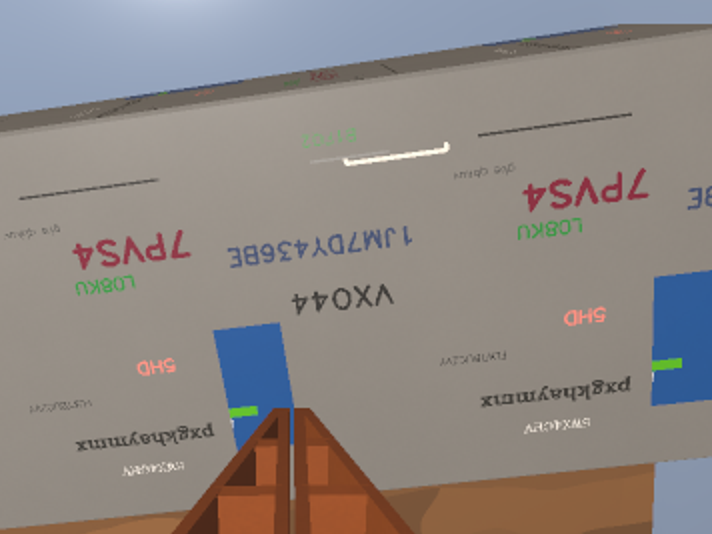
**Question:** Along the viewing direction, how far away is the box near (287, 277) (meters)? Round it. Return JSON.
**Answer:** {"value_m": 0.12}

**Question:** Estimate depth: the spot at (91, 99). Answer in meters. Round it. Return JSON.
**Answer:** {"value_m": 0.15}

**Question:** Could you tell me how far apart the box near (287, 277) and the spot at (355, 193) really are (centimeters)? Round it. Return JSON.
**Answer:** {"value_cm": 2}

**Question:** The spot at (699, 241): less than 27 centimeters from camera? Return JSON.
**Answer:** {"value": true}

